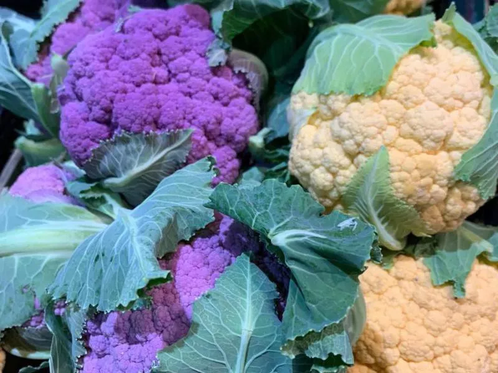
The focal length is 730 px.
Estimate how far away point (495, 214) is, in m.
0.651
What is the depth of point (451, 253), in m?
0.584
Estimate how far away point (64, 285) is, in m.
0.526
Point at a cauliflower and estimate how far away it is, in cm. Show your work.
Pixel: (403, 127)
Edges: (295, 176), (491, 92)
Size in the image = sqrt((491 - 295)^2 + (176 - 92)^2) = 213 px
True size ≈ 16.1 cm
Depth = focal length * true size / size in the image = 730 * 16.1 / 213 = 55.2 cm
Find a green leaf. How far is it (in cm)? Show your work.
Pixel: (305, 253)
Edges: (260, 184), (350, 352)
Size in the image = sqrt((350 - 260)^2 + (352 - 184)^2) = 191 px
True size ≈ 13.0 cm
Depth = focal length * true size / size in the image = 730 * 13.0 / 191 = 49.7 cm
